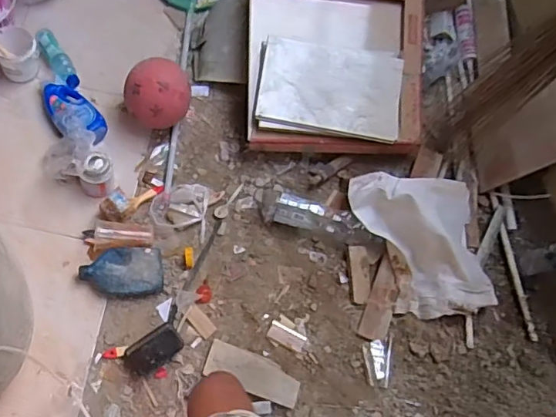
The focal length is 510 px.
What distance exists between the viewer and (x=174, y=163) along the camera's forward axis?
1442 millimetres

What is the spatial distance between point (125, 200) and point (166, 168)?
0.577ft

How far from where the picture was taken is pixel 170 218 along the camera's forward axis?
135.6 centimetres

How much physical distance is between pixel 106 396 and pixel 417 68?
46.99 inches

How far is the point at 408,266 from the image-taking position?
4.496 ft

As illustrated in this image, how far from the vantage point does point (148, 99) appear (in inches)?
51.91

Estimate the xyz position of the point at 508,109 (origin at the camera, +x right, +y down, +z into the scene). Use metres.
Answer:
(0.569, -0.243, 1.451)

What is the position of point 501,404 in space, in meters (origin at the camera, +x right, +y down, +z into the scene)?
(0.538, 0.485, 1.334)

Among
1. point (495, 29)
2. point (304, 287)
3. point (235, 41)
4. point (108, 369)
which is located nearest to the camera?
point (108, 369)

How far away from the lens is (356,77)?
4.829 feet

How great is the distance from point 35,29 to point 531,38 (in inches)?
51.55

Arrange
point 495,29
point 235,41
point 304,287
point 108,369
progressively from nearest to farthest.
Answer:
point 108,369
point 304,287
point 235,41
point 495,29

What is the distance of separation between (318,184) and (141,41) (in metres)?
0.687

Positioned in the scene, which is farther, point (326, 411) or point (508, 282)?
point (508, 282)

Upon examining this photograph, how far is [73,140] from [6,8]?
432mm

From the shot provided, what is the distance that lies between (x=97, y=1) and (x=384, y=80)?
34.34 inches

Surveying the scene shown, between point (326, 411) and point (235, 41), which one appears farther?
point (235, 41)

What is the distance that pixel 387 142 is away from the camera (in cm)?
146.4

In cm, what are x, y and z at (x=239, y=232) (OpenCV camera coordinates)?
(-10.8, 6.6, 138.8)

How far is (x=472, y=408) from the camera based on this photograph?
4.340 feet

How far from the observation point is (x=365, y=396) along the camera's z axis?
4.134 feet

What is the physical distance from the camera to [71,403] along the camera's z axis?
1092 millimetres

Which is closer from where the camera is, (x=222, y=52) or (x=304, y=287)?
(x=304, y=287)
